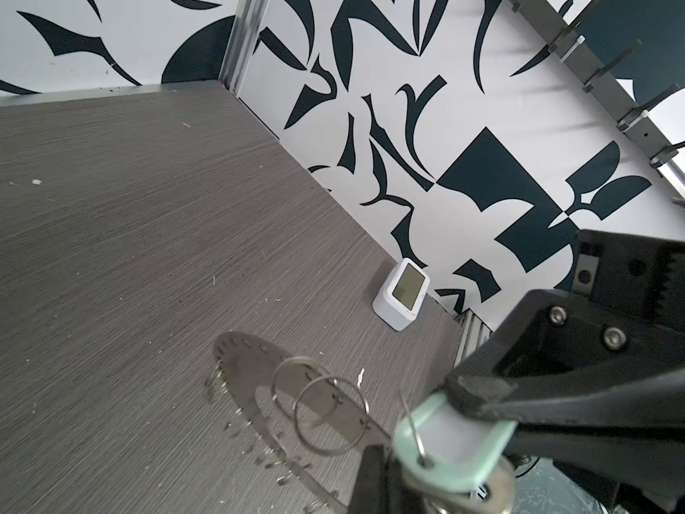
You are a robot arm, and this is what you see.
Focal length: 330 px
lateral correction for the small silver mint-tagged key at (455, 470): right
